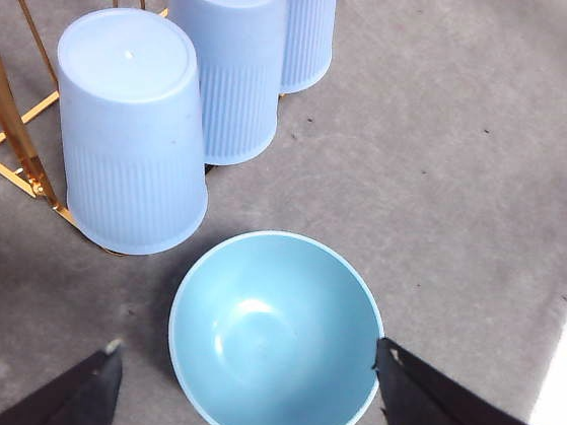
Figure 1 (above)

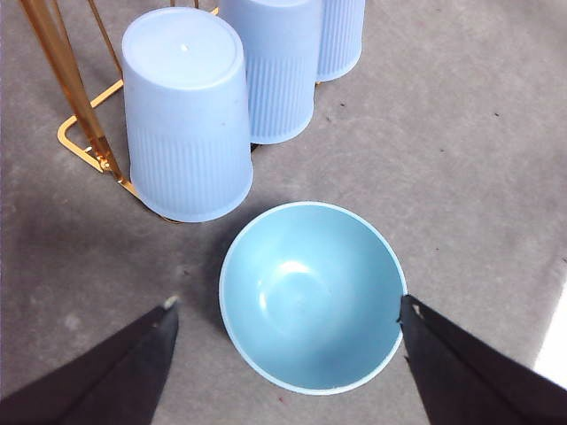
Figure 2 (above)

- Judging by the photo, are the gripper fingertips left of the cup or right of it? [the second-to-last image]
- right
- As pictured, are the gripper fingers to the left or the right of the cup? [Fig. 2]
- right
